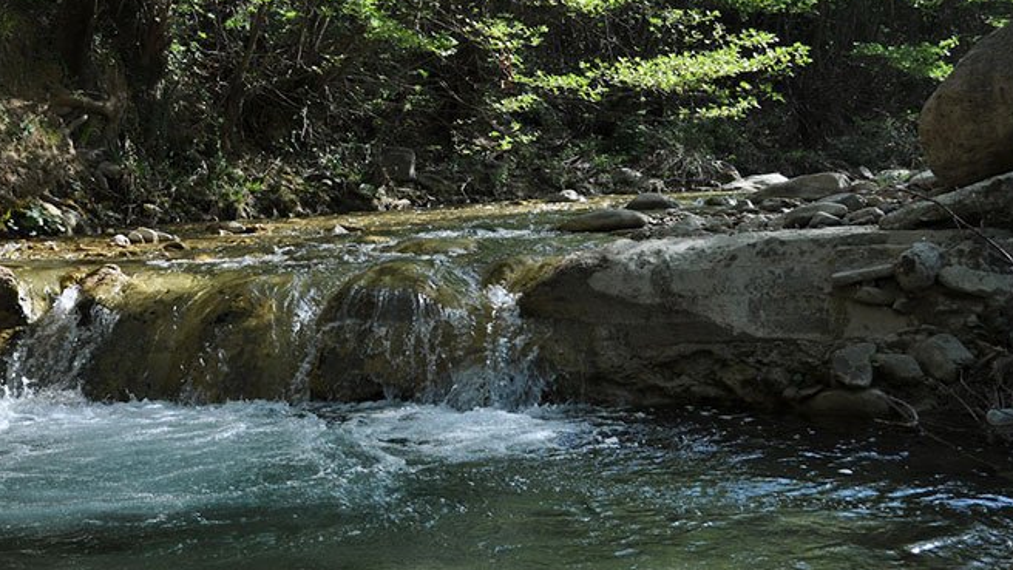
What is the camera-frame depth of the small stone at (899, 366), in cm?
566.0
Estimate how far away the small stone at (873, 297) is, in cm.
584.6
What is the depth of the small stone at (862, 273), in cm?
588.7
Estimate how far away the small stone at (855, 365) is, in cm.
575.4
